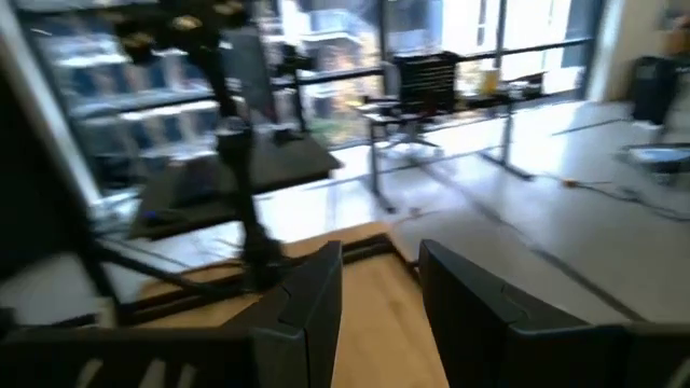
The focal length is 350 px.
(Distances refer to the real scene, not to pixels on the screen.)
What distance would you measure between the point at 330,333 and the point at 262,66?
3.974ft

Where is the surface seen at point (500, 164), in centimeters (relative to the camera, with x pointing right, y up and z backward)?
(157.4, 31.8, -369.0)

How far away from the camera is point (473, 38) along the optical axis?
427.8 cm

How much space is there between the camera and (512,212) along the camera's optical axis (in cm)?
284.8

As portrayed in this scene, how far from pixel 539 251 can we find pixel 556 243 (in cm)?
18.1

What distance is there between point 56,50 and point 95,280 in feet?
10.58

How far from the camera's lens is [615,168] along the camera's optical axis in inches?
131.33

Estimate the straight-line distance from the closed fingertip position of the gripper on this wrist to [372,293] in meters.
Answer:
0.83

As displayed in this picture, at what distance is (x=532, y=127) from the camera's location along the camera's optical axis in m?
4.52

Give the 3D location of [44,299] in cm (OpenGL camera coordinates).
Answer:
(-201.9, -68.8, -227.8)

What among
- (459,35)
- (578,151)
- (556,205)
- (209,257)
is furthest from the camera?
(459,35)

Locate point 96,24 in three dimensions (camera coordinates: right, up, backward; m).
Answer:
(-2.194, 1.462, -2.976)

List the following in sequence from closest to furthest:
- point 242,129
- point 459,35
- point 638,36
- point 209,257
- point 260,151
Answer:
point 242,129 < point 209,257 < point 260,151 < point 459,35 < point 638,36

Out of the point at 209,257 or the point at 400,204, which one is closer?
the point at 209,257

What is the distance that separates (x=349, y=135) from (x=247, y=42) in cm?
292.1

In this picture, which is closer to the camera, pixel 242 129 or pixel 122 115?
pixel 242 129

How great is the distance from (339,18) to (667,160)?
3.38 metres

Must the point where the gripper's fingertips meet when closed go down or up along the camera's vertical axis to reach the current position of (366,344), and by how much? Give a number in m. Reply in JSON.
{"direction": "down", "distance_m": 0.311}

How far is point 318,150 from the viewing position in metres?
1.50

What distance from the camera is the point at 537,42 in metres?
4.64

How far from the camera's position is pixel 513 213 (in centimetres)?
283.1

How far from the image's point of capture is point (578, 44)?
480.3 centimetres

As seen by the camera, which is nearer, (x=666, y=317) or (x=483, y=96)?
(x=666, y=317)

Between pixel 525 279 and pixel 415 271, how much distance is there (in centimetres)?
155.0

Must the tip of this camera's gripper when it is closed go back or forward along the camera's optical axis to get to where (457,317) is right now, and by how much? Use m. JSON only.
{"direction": "back", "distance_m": 0.032}

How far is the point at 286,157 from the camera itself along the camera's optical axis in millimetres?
1436

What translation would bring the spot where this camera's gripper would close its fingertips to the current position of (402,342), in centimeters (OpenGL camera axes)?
(10.1, -30.6, -65.8)
